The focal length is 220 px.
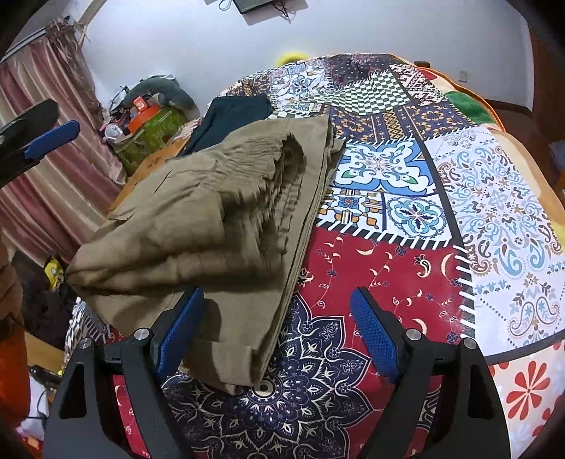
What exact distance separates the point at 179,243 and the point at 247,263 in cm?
4.3

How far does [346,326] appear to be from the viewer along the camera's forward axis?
12.4 cm

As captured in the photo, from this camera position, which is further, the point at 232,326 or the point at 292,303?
the point at 292,303

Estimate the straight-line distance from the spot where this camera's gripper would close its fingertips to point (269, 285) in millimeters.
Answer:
7

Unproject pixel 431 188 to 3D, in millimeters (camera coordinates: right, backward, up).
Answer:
(167, -188, 50)

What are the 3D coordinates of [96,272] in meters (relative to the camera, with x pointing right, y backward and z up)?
(-0.128, -0.115, -0.027)

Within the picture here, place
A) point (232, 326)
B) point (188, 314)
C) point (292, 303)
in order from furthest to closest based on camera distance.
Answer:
point (292, 303), point (232, 326), point (188, 314)

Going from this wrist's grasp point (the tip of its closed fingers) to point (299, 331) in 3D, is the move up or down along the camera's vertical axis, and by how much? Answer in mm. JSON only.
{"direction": "down", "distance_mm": 23}

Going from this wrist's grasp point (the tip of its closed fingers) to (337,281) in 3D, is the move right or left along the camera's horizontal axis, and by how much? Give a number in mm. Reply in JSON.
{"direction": "right", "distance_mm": 42}

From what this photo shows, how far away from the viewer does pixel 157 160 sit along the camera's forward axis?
81.2cm

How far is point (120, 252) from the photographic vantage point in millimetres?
116

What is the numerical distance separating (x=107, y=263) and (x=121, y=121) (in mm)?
2028

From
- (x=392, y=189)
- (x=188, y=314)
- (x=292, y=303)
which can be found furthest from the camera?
(x=392, y=189)

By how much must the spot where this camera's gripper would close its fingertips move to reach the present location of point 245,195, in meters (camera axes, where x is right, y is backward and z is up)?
(-0.022, -0.014, 0.062)

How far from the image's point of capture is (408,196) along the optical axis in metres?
0.20

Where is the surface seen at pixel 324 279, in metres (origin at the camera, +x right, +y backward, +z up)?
(0.034, -0.149, -0.032)

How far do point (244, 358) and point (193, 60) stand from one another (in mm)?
1863

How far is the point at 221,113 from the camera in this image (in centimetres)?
54.3

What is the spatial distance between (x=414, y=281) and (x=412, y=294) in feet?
0.04

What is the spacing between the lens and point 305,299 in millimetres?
140

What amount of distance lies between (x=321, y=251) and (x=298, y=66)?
778 mm

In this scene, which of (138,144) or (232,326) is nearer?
(232,326)

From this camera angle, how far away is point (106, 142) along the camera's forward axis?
1.39 metres

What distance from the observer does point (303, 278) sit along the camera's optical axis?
15.1 centimetres

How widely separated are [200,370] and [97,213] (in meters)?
1.83

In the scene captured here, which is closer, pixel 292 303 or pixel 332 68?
pixel 292 303

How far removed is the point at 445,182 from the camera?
0.18m
